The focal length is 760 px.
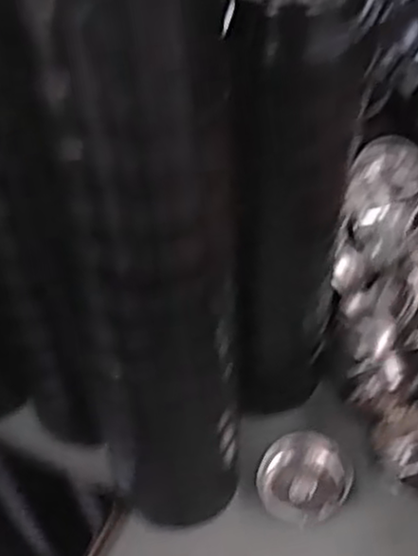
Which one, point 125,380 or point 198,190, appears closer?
point 198,190

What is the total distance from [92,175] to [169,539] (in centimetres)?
21.1

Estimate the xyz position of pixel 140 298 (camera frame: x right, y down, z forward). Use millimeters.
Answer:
(-24, 7, 263)

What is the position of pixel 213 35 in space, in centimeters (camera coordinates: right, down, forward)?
(0.1, -6.5, 21.5)

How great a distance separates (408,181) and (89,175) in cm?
31.6

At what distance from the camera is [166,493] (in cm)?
35.7

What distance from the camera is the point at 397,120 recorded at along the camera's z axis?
0.523 m

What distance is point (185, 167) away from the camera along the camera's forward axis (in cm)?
23.5

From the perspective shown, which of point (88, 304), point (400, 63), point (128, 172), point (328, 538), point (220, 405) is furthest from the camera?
point (400, 63)

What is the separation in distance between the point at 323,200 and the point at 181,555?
18.4 cm

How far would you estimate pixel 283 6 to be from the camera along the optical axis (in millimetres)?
248

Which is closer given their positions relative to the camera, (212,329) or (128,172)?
(128,172)

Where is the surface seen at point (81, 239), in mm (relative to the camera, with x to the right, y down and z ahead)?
(-41, -12, 244)

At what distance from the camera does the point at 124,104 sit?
21.6 centimetres

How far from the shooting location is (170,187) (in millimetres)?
238

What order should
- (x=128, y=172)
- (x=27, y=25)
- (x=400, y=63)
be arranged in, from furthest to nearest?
(x=400, y=63), (x=128, y=172), (x=27, y=25)

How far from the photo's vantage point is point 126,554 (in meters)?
0.357

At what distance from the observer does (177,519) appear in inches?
14.36

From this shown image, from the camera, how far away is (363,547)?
14.03 inches

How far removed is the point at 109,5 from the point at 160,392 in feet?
0.516

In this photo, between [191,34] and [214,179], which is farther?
[214,179]

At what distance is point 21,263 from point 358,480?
0.199 metres

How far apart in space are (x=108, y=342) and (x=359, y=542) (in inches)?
6.79
